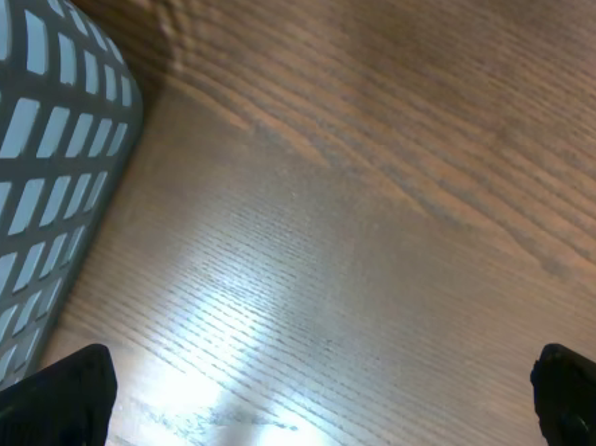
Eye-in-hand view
<question>Up-down offset from the TCP line to the grey basket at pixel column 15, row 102, per the wrist camera?</question>
<answer>up: 41 millimeters</answer>
<question>Is the grey basket beyond where the jaws end up after a 54 millimeters advance along their pointing direction? (Y/N)</question>
<answer>Y</answer>
<question>Is the grey basket to your left, gripper-wise? (Y/N)</question>
<answer>Y</answer>
